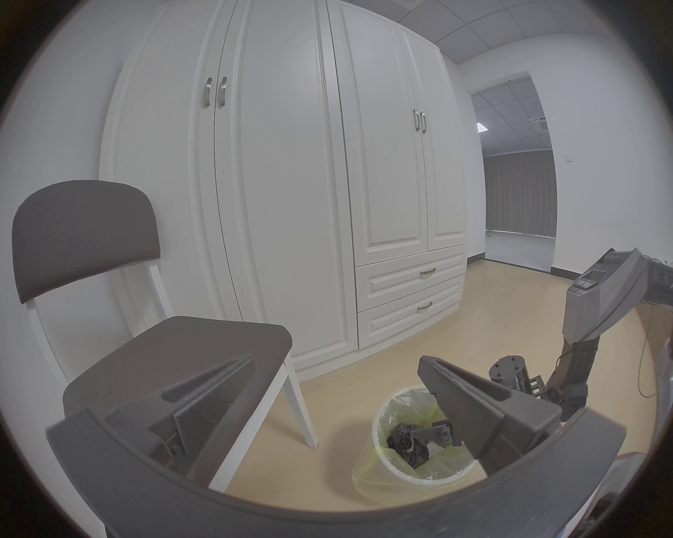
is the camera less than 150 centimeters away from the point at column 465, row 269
yep
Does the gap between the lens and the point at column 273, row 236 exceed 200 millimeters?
yep
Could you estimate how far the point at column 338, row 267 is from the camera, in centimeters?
61.9 centimeters
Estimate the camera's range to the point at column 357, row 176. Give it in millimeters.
575 millimeters
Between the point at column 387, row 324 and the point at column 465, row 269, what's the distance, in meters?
0.671 meters
